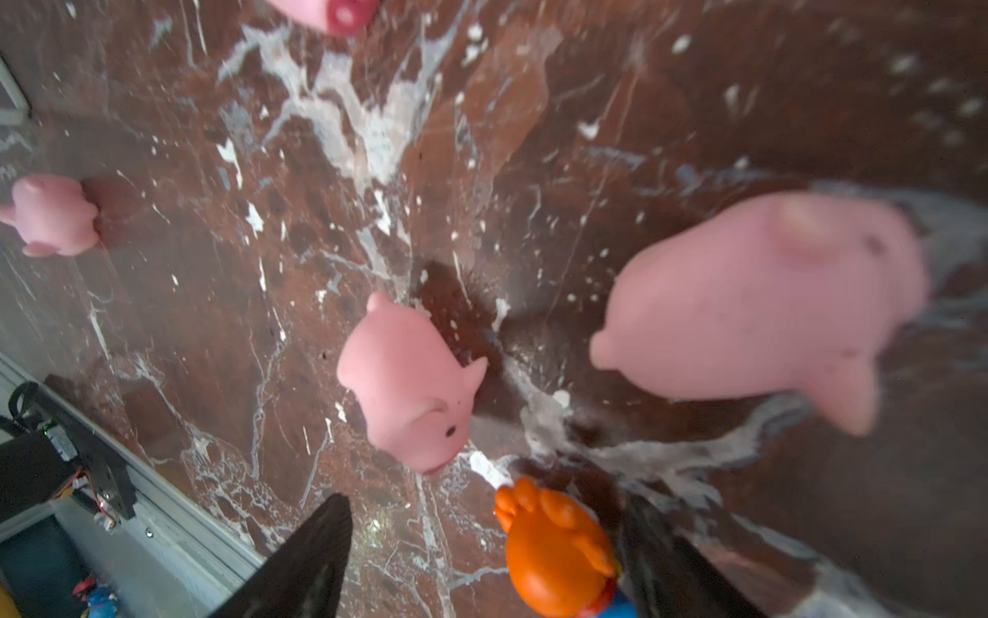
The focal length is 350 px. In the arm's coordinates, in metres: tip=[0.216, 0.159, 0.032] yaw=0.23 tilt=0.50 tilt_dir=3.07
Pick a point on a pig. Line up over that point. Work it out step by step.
Pig: at (410, 382)
Where the gripper would land: (510, 453)
Offset right in the image ≈ -0.018 m
Offset up in the image ≈ 0.033 m
Image right, in the arm's axes = (cos(yaw), sin(yaw)) = (cos(0.23), sin(0.23)) = (0.974, 0.228)
Image up, in the arm's axes = (-sin(yaw), cos(yaw)) = (-0.228, 0.974)
Move = offset right × image right + offset up × image up = -0.018 × (0.974, 0.228) + 0.033 × (-0.228, 0.974) = (-0.025, 0.028) m
Goal = tip + move = (0.216, 0.159) + (-0.025, 0.028) = (0.191, 0.187) m
Distance to move = √((-0.025)² + 0.028²) = 0.038 m
Lined up to begin with (within 0.02 m)? 0.038 ≥ 0.02, so no
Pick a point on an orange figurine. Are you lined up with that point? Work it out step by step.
Orange figurine: at (557, 557)
Where the gripper would land: (510, 453)
Offset right in the image ≈ 0.022 m
Offset up in the image ≈ -0.007 m
Image right, in the arm's axes = (cos(yaw), sin(yaw)) = (cos(0.23), sin(0.23)) = (0.974, 0.228)
Image up, in the arm's axes = (-sin(yaw), cos(yaw)) = (-0.228, 0.974)
Move = offset right × image right + offset up × image up = 0.022 × (0.974, 0.228) + (-0.007) × (-0.228, 0.974) = (0.023, -0.002) m
Goal = tip + move = (0.216, 0.159) + (0.023, -0.002) = (0.239, 0.157) m
Distance to move = √(0.023² + (-0.002)²) = 0.023 m
Lined up (within 0.02 m)? 0.023 ≥ 0.02, so no
